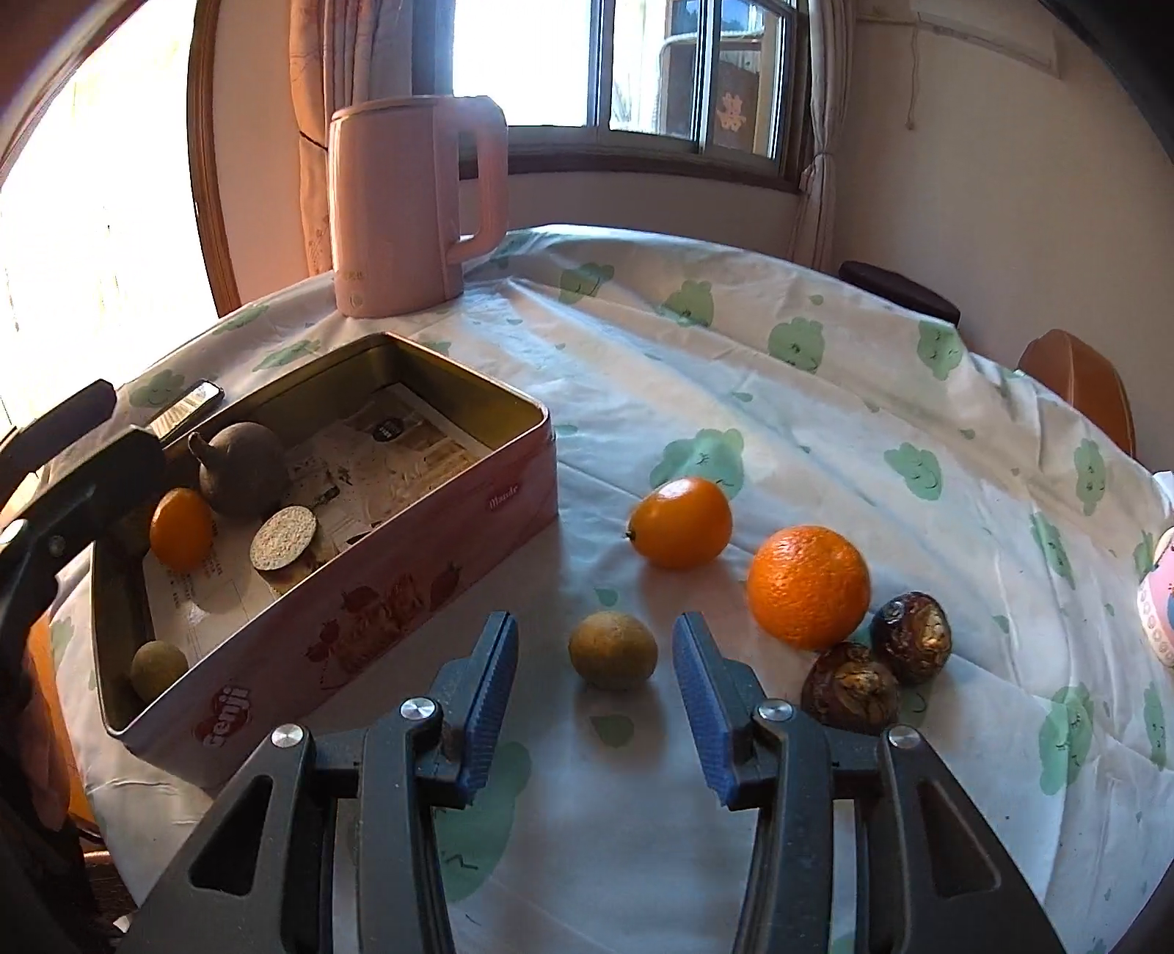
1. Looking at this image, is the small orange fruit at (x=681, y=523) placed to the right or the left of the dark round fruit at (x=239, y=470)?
right
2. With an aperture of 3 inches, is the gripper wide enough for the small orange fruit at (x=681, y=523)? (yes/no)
yes
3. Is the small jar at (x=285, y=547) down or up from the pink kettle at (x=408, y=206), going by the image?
down
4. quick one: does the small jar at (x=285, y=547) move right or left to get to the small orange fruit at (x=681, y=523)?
right
